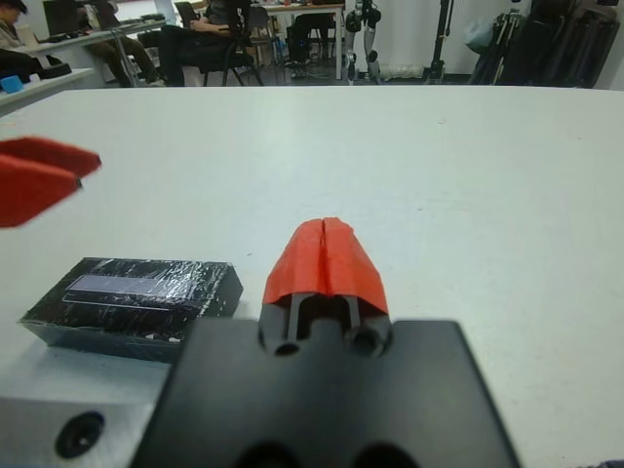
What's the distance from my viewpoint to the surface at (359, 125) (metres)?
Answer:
Approximately 0.418 metres
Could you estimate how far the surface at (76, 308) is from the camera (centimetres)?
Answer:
Approximately 16.1 centimetres
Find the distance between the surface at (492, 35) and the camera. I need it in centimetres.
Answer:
Approximately 220.9 centimetres
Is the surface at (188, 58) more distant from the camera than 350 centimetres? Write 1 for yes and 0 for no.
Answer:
0
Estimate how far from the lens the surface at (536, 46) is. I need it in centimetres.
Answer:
Approximately 175.6 centimetres
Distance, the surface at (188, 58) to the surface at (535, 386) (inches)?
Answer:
Approximately 122.6 inches
